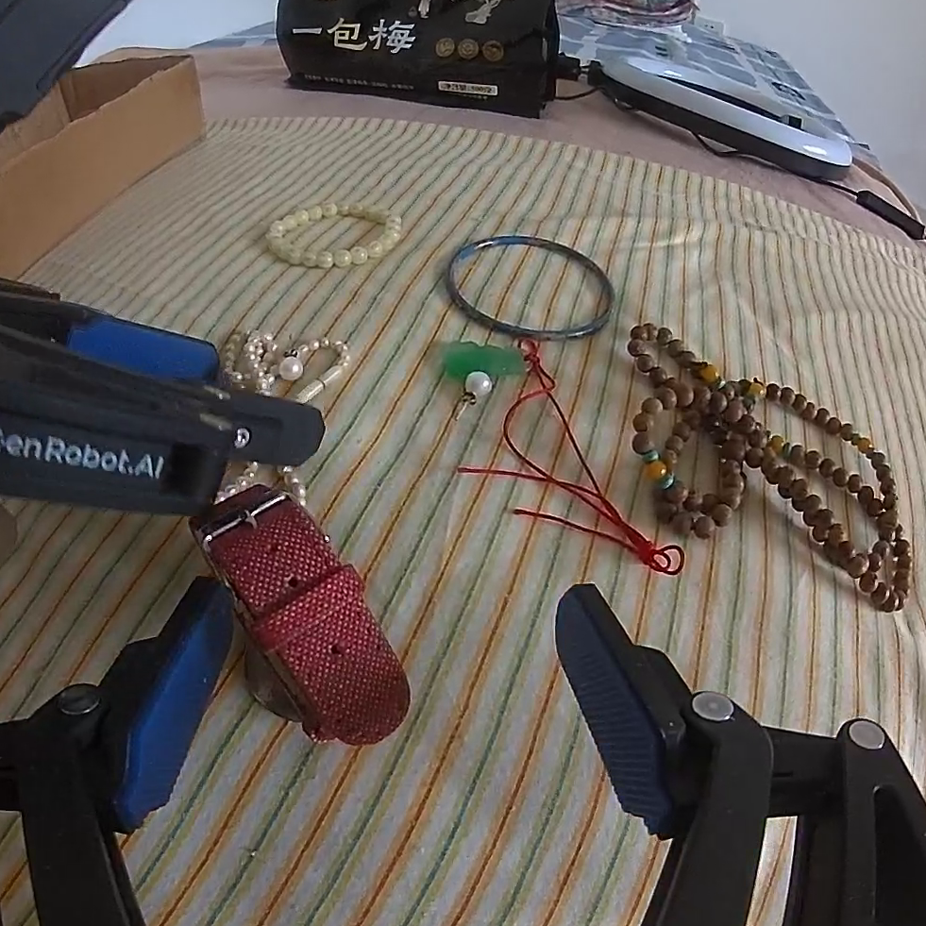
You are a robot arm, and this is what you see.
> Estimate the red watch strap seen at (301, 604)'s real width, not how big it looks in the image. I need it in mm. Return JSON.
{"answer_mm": 21}
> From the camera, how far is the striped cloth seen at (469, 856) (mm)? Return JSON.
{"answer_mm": 103}
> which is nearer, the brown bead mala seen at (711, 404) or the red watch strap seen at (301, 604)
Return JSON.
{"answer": "red watch strap"}
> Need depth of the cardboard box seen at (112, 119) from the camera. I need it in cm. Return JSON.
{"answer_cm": 27.5}
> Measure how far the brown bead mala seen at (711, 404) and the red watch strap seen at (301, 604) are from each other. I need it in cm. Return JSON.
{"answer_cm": 15.1}
